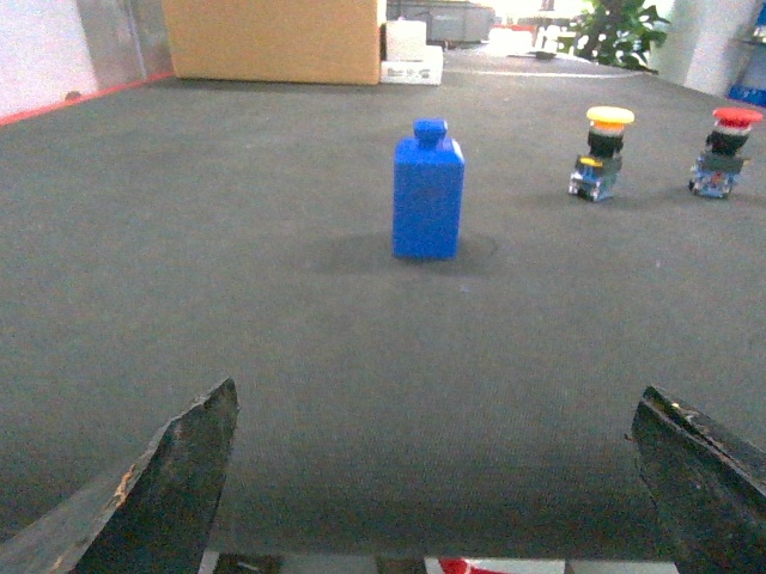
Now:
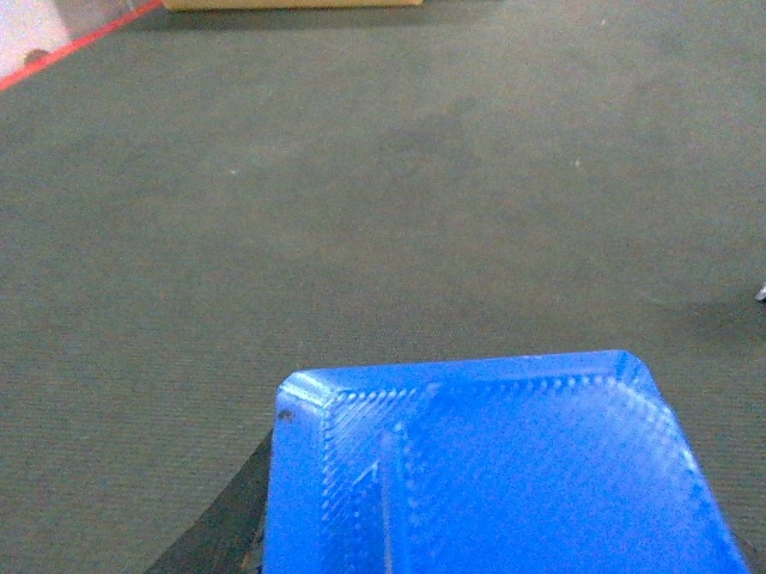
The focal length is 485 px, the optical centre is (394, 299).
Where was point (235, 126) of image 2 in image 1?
[244, 130]
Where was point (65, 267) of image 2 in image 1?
[139, 177]
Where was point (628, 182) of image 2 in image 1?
[508, 158]
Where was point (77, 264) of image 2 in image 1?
[147, 176]
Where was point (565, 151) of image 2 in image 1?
[471, 146]
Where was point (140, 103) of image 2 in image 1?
[168, 118]
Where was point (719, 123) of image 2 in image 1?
[571, 140]
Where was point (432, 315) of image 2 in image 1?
[383, 194]
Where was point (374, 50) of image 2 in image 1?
[341, 103]
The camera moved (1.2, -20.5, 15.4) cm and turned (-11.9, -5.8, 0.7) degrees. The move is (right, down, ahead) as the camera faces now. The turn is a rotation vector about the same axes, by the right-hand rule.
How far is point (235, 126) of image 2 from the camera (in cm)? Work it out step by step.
Same point in image 1: (244, 130)
Lens distortion: small
Corrected for the turn = (244, 130) rotated by (11.9, 5.8, -0.7) degrees = (282, 15)
Parallax in y = 15 - 126 = -111 px
Pixels from centre = 15 - 299 = -284 px
Depth = (focal length · move down - pixels from centre · move ahead) / parallax = (485 · (-20.5) - (-284) · 15.4) / (-111) = (-9942.5 - (-4373.6)) / (-111) = -5568.9 / (-111) = 50.2 cm
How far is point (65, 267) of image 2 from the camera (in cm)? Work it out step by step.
Same point in image 1: (139, 177)
Lens distortion: small
Corrected for the turn = (139, 177) rotated by (11.9, 5.8, -0.7) degrees = (180, 74)
Parallax in y = 74 - 267 = -193 px
Pixels from centre = 74 - 299 = -225 px
Depth = (focal length · move down - pixels from centre · move ahead) / parallax = (485 · (-20.5) - (-225) · 15.4) / (-193) = (-9942.5 - (-3465)) / (-193) = -6477.5 / (-193) = 33.6 cm
